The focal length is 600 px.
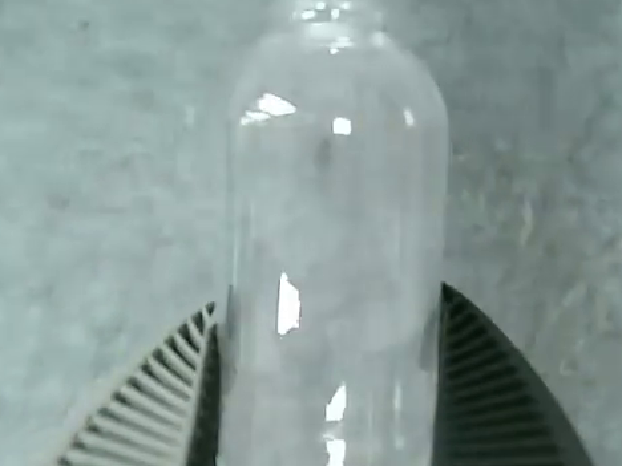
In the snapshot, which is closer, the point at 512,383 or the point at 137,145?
the point at 512,383

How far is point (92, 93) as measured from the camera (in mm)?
226

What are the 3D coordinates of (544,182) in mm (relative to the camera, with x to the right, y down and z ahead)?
(82, -18, 210)

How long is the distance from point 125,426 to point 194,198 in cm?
13.3

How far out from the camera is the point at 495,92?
21.2 cm

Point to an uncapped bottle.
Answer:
[336, 185]

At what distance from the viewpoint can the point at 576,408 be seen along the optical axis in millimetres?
207

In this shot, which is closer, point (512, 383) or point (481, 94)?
point (512, 383)

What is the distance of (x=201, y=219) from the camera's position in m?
0.219

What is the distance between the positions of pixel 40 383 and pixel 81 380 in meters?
0.015

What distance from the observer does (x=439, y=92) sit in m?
0.212

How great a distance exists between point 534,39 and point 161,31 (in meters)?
0.135

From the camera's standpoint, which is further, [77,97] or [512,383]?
[77,97]

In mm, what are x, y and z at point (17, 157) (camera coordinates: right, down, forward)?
(-110, -28, 228)

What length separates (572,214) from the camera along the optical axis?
0.209 metres

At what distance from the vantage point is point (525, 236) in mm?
210

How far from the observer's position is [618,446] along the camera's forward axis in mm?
205

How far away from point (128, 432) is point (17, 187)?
0.536ft
